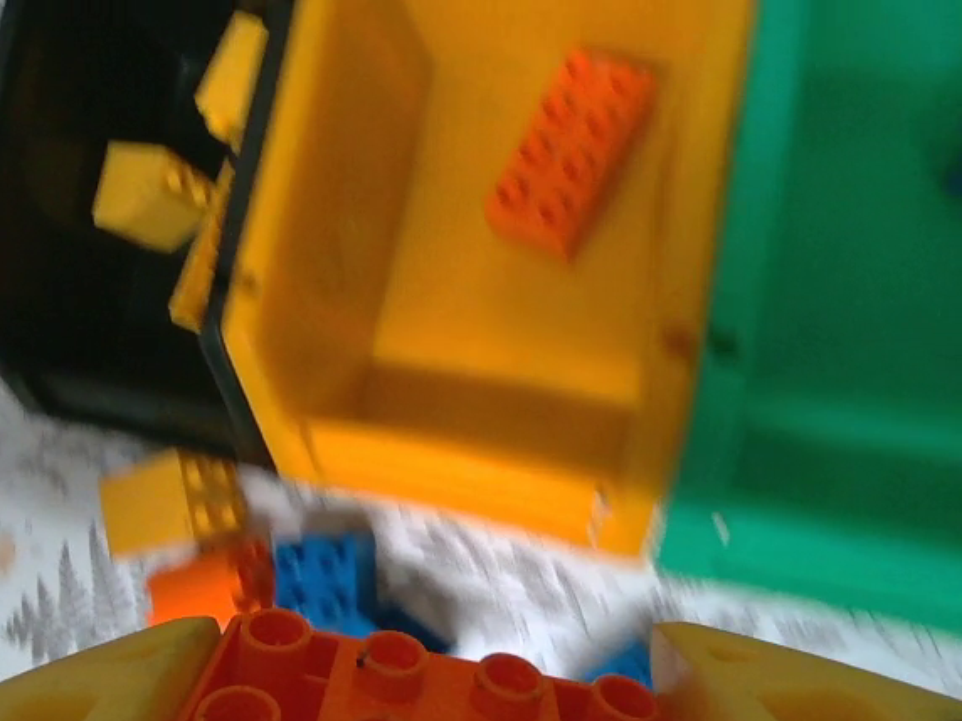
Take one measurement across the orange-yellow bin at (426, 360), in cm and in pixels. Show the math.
Physical size ≈ 12.1 cm
Edge pixels: (256, 184), (706, 281)
Size in pixels = sqrt((706 - 256)^2 + (281 - 184)^2) = 460 px
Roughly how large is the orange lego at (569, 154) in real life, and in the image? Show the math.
Physical size ≈ 6.6 cm
Edge pixels: (523, 241), (620, 60)
Size in pixels = sqrt((620 - 523)^2 + (241 - 60)^2) = 205 px
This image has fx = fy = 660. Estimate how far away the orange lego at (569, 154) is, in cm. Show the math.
Depth = focal length * physical size / size in pixels = 660 * 6.6 / 205 = 21.2 cm
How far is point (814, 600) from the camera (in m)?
0.172
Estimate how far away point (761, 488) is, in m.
0.205
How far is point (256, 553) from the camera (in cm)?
24.4
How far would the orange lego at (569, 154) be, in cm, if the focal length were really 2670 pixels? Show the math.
Depth = focal length * physical size / size in pixels = 2670 * 6.6 / 205 = 86.0 cm
